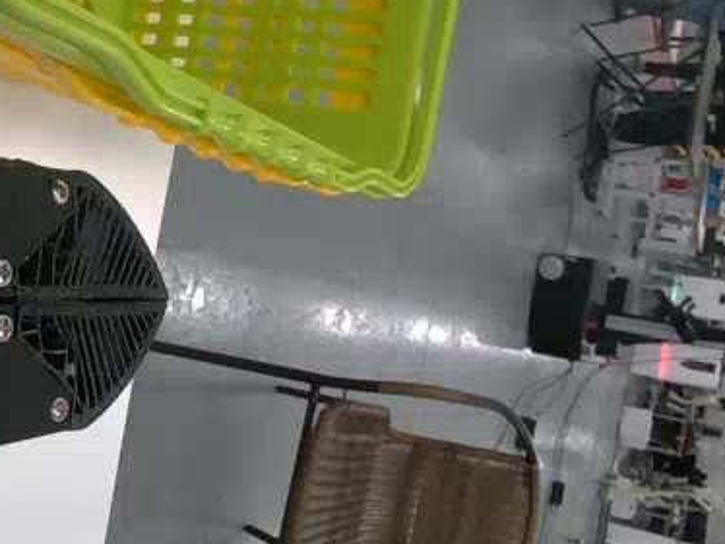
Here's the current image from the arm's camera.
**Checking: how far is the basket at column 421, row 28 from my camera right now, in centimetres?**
about 37.9 centimetres

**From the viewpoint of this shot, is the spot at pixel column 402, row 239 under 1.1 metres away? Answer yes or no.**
no

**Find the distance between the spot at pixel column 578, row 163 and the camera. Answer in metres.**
about 4.971 metres

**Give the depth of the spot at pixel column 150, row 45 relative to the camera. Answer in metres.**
about 0.438 metres

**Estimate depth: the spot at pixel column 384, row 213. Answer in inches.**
about 98.2 inches

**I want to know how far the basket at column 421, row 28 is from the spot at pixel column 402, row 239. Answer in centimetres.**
about 227.3 centimetres

